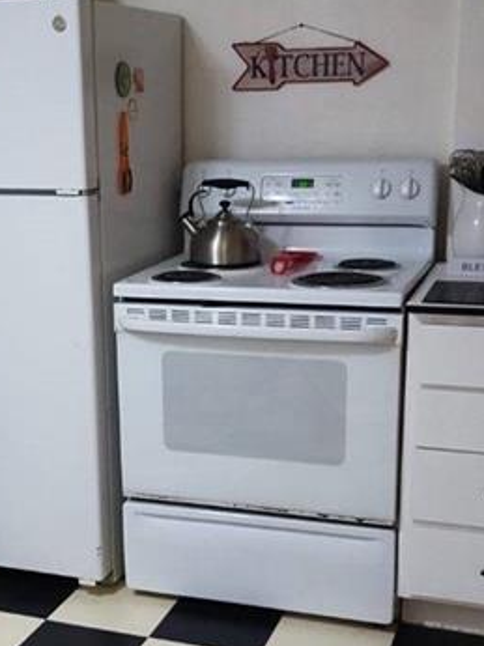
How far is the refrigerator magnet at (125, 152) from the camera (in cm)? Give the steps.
Endpoints: (124, 110), (125, 195)
Real size ≈ 22.7 cm
Size in the image = √((125 − 124)² + (195 − 110)²) = 85 px
Focal length ≈ 1040 px
Depth = focal length × real size / size in the image = 1040 × 22.7 / 85 = 277.7 cm
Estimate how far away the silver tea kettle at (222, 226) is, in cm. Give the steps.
Endpoints: (221, 177), (221, 271)
Real size ≈ 25.7 cm
Size in the image = 271 − 177 = 94 px
Depth = focal length × real size / size in the image = 1040 × 25.7 / 94 = 284.3 cm
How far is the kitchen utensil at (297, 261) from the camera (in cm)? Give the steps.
Endpoints: (270, 261), (318, 260)
Real size ≈ 13.2 cm
Size in the image = √((318 − 270)² + (261 − 260)²) = 48 px
Depth = focal length × real size / size in the image = 1040 × 13.2 / 48 = 286.0 cm
